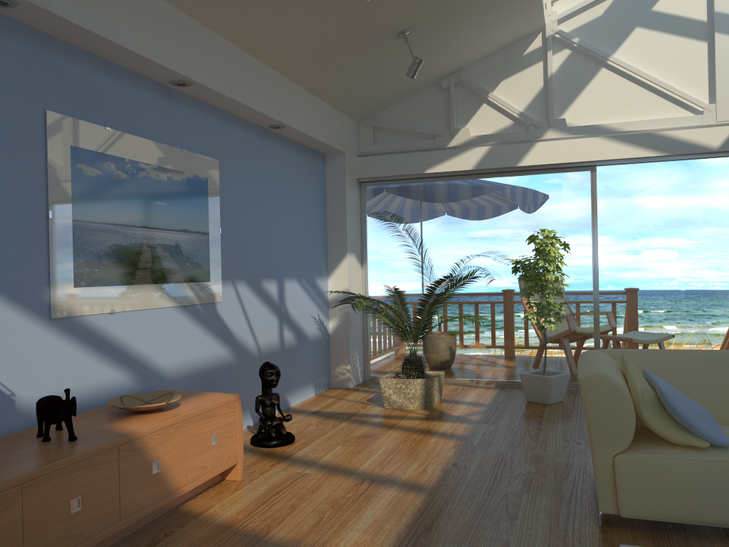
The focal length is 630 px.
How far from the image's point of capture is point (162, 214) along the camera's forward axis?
3606 mm

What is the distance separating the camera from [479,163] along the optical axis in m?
5.77

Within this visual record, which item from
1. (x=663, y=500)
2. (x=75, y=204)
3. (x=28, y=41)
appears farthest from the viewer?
(x=75, y=204)

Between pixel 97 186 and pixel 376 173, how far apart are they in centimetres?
334

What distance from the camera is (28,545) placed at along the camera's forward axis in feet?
6.79

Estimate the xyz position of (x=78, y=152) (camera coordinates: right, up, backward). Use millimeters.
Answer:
(-1363, 576, -3011)

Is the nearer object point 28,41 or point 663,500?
point 663,500

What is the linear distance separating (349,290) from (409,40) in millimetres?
2263

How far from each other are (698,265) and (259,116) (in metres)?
9.46

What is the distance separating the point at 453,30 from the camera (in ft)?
16.5

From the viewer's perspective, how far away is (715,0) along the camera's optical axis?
517 cm

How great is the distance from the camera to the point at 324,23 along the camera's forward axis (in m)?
4.19

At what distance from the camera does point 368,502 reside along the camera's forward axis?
2984 mm

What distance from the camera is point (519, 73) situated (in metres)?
5.74

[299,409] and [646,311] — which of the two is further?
[646,311]

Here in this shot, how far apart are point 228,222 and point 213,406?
5.10ft

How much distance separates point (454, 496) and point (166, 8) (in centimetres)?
291

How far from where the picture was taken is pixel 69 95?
297cm

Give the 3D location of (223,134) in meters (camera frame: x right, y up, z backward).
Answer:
(-0.95, 0.93, -4.25)

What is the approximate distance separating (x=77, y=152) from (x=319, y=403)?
117 inches

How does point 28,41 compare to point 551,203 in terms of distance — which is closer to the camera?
point 28,41

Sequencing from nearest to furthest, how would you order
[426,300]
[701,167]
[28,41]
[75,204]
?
[28,41] → [75,204] → [426,300] → [701,167]

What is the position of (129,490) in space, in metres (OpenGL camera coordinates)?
(-0.94, -0.87, -2.53)
